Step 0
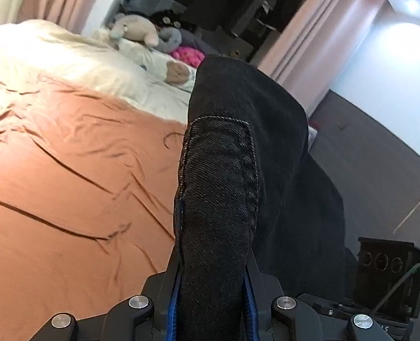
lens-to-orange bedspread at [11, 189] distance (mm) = 449
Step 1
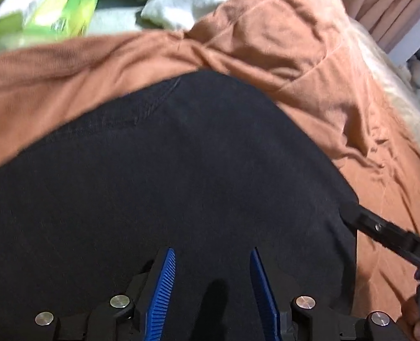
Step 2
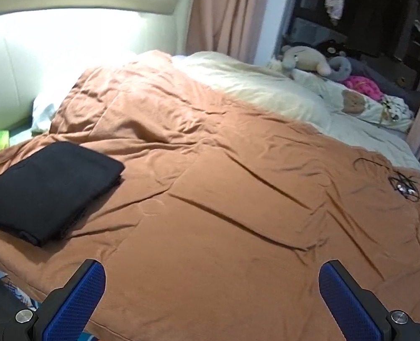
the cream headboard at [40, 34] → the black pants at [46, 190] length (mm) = 600
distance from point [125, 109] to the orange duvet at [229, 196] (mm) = 382
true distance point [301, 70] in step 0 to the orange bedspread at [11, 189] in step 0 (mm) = 2142
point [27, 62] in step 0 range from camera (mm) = 811
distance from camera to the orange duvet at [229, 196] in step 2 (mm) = 620
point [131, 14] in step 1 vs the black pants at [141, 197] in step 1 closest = black pants at [141, 197] in step 1
